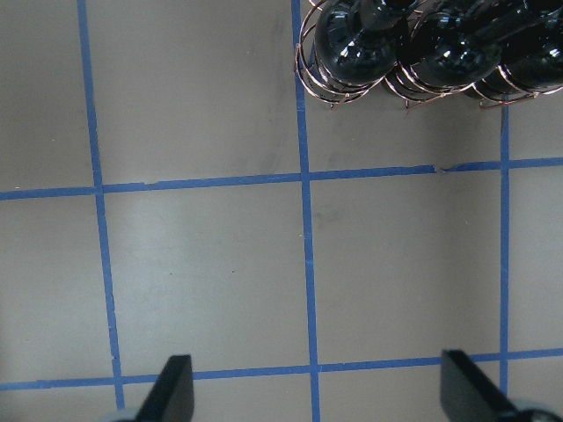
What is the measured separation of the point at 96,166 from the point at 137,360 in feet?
0.798

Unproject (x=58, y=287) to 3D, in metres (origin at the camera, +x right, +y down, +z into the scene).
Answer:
(-0.277, 0.097, 0.492)

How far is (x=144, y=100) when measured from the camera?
0.469m

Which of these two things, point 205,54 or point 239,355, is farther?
point 239,355

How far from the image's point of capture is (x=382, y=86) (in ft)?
1.541

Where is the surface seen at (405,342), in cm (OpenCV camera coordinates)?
(14.7, 16.7, 50.5)

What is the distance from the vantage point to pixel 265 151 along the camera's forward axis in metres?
0.477

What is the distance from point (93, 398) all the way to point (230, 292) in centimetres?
22.2

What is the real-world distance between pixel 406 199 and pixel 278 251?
166 millimetres

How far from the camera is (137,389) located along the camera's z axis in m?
0.508

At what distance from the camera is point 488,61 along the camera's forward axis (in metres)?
0.306

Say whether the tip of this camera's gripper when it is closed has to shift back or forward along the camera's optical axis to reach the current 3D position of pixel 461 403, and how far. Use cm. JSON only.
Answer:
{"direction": "back", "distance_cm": 3.1}

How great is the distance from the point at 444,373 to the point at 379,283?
14.19 inches

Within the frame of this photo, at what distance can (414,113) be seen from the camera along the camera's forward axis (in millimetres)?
474

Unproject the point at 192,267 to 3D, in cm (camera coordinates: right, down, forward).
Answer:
(-11.4, 7.2, 49.2)

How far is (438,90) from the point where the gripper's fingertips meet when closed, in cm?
29.8

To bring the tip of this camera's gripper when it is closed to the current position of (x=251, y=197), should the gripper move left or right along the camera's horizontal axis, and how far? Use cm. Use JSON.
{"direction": "left", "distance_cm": 5.3}

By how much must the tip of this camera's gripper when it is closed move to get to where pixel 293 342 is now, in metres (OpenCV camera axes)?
(-0.003, 0.106, 0.344)

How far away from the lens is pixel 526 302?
1.642 ft

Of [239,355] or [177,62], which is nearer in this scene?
[177,62]

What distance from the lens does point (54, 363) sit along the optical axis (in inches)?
19.81

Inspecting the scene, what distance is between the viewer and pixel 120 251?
48.9 centimetres

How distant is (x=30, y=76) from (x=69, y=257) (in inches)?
8.43

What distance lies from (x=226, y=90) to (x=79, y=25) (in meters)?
0.181
